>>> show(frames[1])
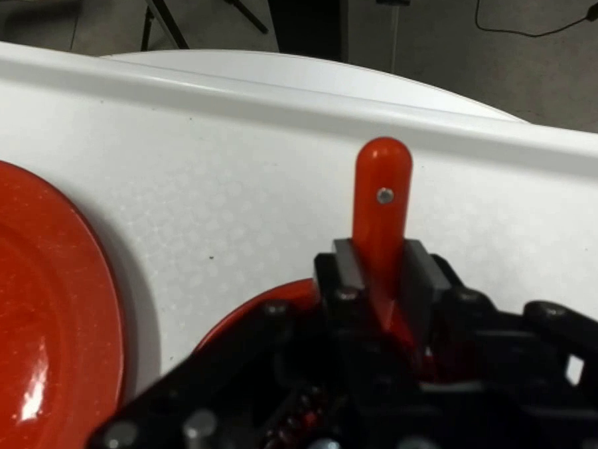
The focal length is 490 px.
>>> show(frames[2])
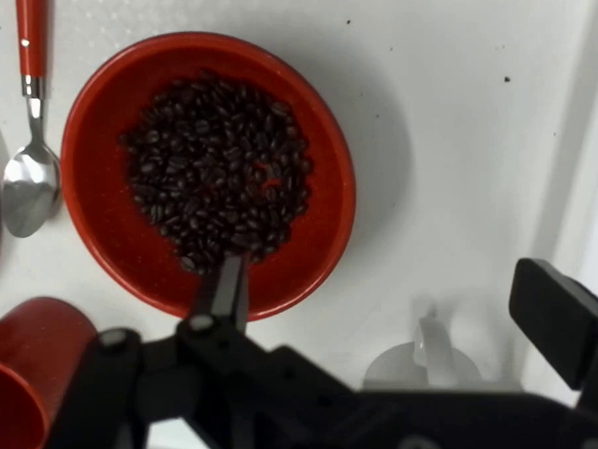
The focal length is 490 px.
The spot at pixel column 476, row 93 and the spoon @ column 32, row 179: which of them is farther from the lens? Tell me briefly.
The spoon @ column 32, row 179 is the more distant one.
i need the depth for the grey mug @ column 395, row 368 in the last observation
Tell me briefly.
Looks like 32.6 centimeters.
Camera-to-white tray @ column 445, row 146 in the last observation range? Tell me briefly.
Somewhere near 29.5 centimeters.
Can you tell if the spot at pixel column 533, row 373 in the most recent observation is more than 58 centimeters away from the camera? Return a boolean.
false
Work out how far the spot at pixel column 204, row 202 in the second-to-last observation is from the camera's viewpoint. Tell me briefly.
I'd estimate 29.6 centimeters.
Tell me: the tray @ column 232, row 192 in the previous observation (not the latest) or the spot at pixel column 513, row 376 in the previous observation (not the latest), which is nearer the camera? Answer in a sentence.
That would be the spot at pixel column 513, row 376 in the previous observation (not the latest).
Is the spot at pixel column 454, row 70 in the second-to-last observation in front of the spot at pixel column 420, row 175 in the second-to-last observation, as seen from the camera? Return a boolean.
false
